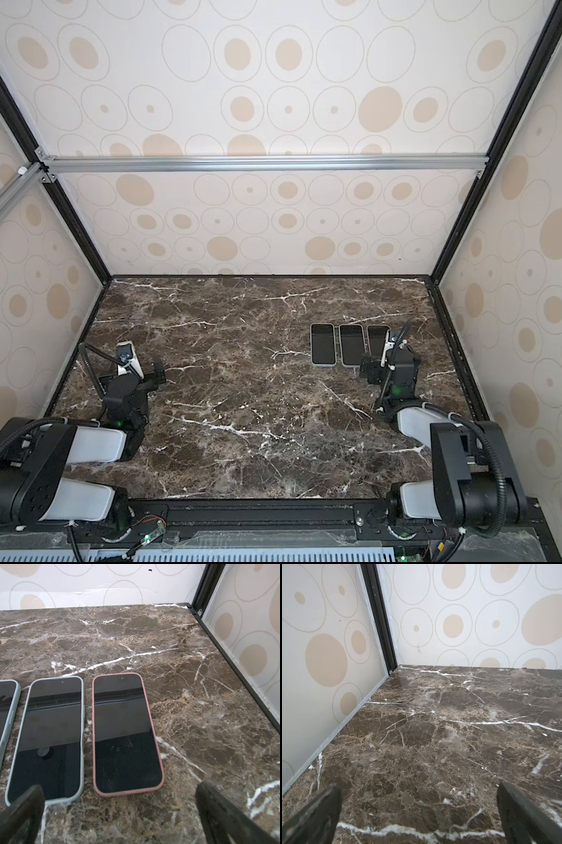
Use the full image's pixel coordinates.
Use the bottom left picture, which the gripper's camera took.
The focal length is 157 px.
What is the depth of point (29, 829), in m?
0.08
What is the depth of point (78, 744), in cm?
17.6
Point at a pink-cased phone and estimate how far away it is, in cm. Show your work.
Position in the image: (127, 734)
Opposite edges: (118, 673), (130, 794)
Size in pixels = sqrt((130 - 118)^2 + (794 - 673)^2) = 122 px
Physical size ≈ 14.8 cm
Distance from the camera = focal length * physical size / size in pixels = 157 * 14.8 / 122 = 19.0 cm
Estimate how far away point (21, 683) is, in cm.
23.6
